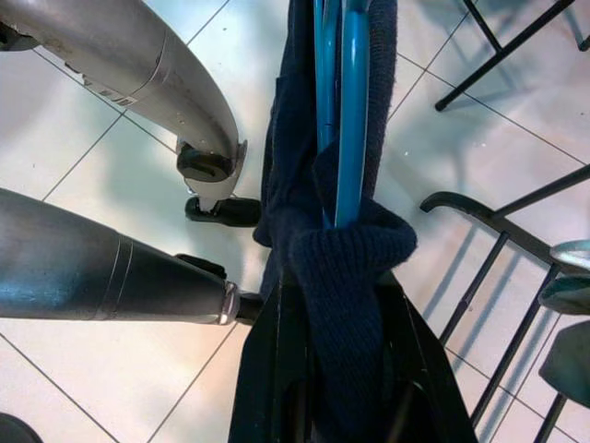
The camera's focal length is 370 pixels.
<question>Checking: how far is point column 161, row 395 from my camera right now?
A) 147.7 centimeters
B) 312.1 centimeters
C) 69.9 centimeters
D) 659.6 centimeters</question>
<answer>C</answer>
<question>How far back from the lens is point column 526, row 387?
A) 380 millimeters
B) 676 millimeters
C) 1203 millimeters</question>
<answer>B</answer>
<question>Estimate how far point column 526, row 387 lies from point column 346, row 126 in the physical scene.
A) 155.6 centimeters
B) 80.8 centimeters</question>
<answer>B</answer>
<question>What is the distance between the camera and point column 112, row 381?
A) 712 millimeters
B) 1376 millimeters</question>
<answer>A</answer>
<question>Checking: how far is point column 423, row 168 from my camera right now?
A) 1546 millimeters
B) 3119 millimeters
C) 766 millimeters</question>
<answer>C</answer>
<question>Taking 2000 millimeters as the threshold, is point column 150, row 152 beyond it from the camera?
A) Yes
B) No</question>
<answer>B</answer>
